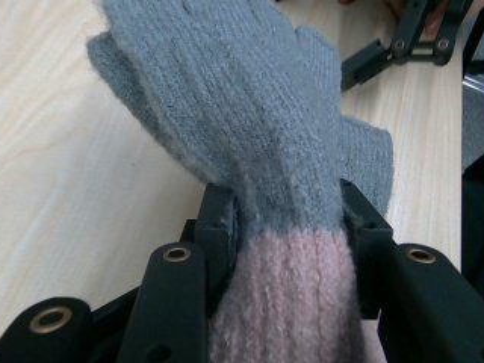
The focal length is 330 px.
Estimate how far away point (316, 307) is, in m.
0.075
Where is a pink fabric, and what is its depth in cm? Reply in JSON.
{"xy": [286, 319], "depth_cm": 7.3}
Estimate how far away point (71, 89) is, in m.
0.185
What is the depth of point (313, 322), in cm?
7.3
